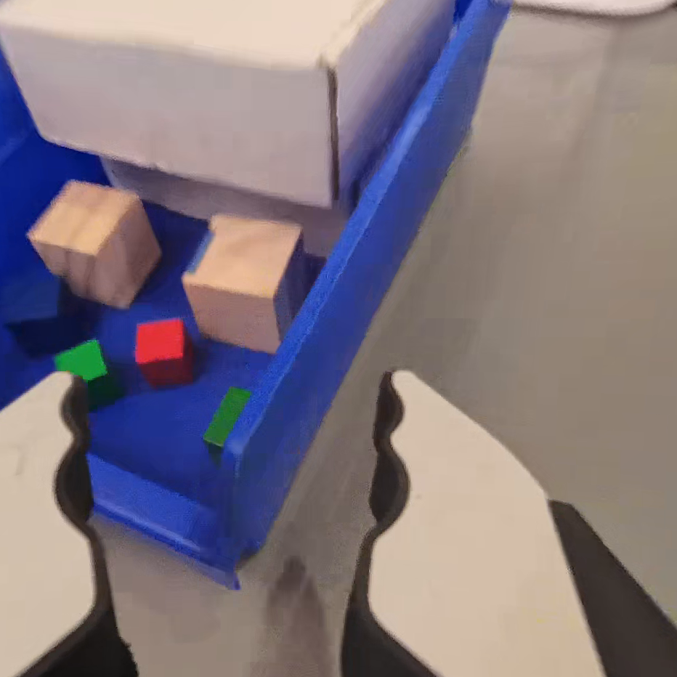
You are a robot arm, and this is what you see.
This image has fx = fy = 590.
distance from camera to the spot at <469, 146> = 34.1 centimetres
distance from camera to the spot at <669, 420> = 23.8 centimetres
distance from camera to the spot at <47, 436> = 9.3 centimetres
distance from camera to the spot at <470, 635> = 6.9 centimetres
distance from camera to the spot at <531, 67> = 38.0 centimetres
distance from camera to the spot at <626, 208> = 30.7 centimetres
